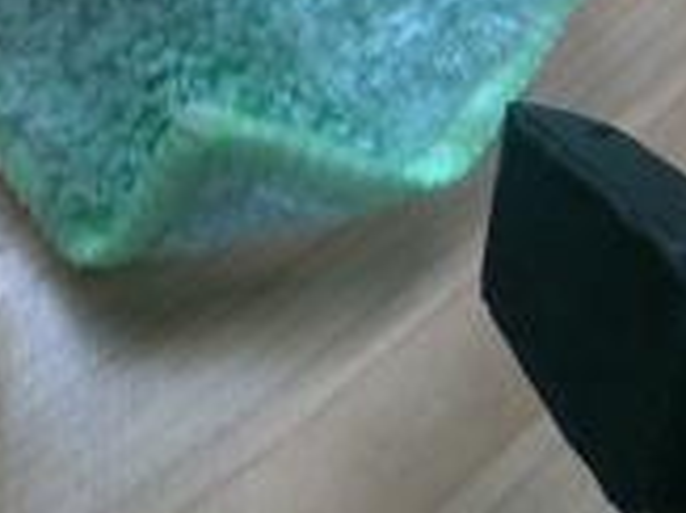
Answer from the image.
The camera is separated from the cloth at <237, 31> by 97 mm.
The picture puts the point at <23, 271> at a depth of 120 mm.
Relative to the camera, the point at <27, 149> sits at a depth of 108 mm.
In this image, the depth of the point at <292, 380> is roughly 125 mm.
